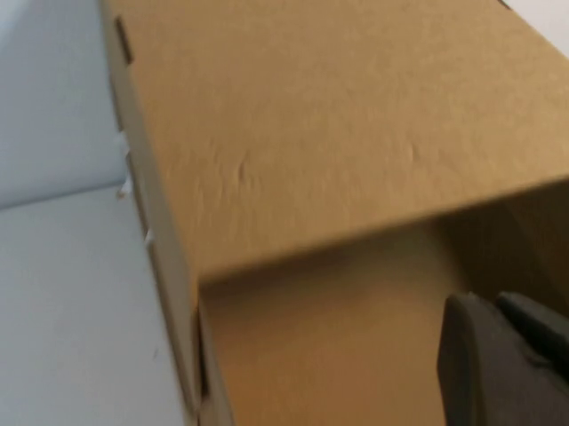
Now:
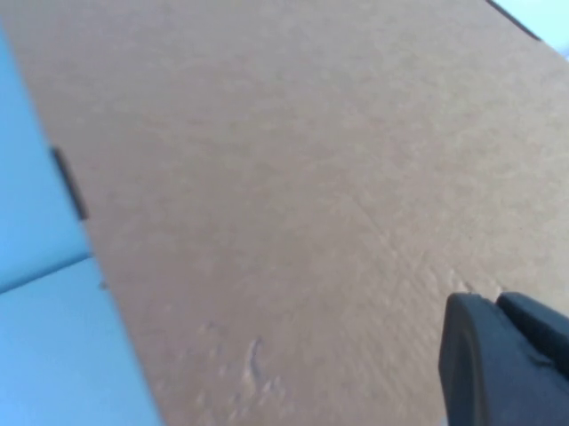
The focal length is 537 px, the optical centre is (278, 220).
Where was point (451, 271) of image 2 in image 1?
[404, 136]
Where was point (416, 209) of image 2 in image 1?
[386, 97]
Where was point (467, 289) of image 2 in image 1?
[413, 148]
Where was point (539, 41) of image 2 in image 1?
[510, 10]
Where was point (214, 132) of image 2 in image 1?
[240, 27]
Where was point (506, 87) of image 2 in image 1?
[475, 33]
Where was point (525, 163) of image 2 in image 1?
[478, 81]
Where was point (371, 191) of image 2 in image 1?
[354, 81]
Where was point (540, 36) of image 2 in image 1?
[511, 7]
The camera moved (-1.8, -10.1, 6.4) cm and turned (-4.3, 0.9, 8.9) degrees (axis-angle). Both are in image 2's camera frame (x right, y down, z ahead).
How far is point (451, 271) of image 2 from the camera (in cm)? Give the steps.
Same point in image 1: (404, 136)
Lens distortion: small
With the camera's turn undone = (404, 136) rotated by (4.3, -0.9, -8.9) degrees = (379, 76)
Parallax in y = 76 − 271 = -195 px
Pixels from centre = 76 − 220 = -144 px
Depth = (focal length × move down − pixels from centre × move ahead) ÷ parallax = (537 × (-10.1) − (-144) × 6.4) ÷ (-195) = (-5423.7 − (-921.6)) ÷ (-195) = -4502.1 ÷ (-195) = 23.1 cm
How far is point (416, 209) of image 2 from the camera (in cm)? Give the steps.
Same point in image 1: (386, 97)
Lens distortion: small
With the camera's turn undone = (386, 97) rotated by (4.3, -0.9, -8.9) degrees = (356, 39)
Parallax in y = 39 − 209 = -170 px
Pixels from centre = 39 − 220 = -181 px
Depth = (focal length × move down − pixels from centre × move ahead) ÷ parallax = (537 × (-10.1) − (-181) × 6.4) ÷ (-170) = (-5423.7 − (-1158.4)) ÷ (-170) = -4265.3 ÷ (-170) = 25.1 cm
